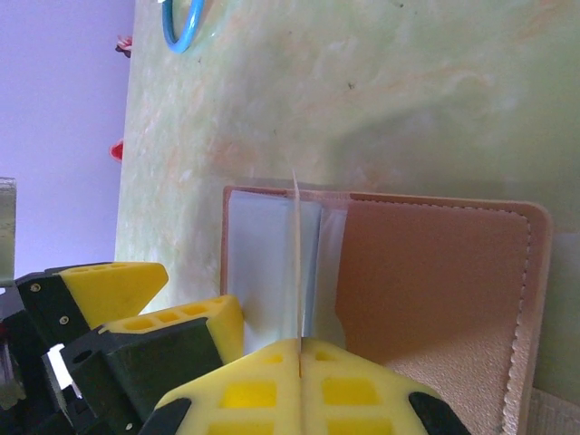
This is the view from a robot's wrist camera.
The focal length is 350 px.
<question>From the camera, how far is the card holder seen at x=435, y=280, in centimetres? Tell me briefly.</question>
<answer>That's 9.8 centimetres.</answer>
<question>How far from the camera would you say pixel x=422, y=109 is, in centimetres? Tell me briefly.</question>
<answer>Depth: 10.8 centimetres.</answer>
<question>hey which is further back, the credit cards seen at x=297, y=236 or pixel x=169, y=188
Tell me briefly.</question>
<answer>I'd go with pixel x=169, y=188.</answer>
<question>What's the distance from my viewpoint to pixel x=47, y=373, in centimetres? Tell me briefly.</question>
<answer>Around 14.7 centimetres.</answer>
